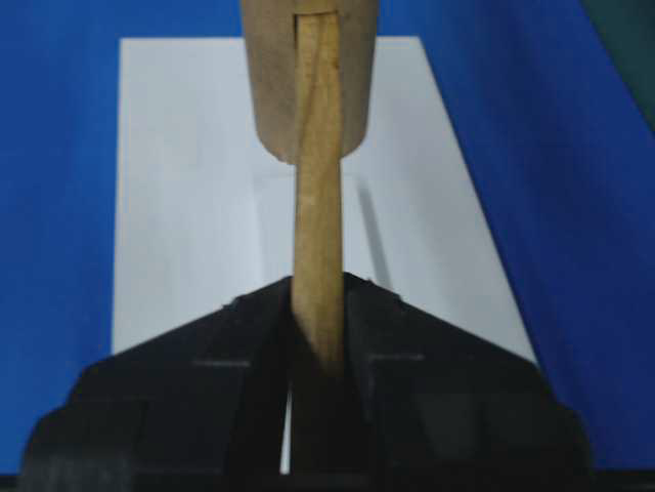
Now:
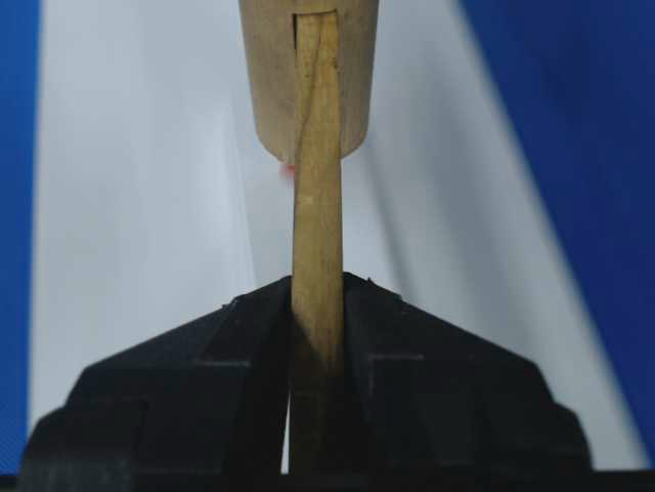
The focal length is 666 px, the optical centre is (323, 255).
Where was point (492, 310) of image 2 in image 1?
hidden
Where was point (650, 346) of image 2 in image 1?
[617, 384]
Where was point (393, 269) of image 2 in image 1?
hidden
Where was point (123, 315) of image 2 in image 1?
hidden
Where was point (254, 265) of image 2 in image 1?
hidden
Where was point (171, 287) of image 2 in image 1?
hidden
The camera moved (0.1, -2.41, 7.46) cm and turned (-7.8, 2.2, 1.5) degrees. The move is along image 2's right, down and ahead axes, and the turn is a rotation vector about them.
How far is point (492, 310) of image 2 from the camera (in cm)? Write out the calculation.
Match in image 1: hidden, so can't triangulate
Depth by eye ≈ 29.6 cm
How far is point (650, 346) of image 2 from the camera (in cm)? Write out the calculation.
Match in image 1: (617, 384)
Lens distortion: small
Corrected for the turn = (617, 384) rotated by (7.8, -2.2, -1.5) degrees = (585, 283)
Shift in x = 585 − 650 = -65 px
Pixels from centre = 585 − 323 = 262 px
Depth = (focal length × move right − pixels from centre × move ahead) / shift = (666 × 0.1 − 262 × 7.46) / (-65) = (66.6 − 1954.52) / (-65) = -1887.92 / (-65) = 29.0 cm
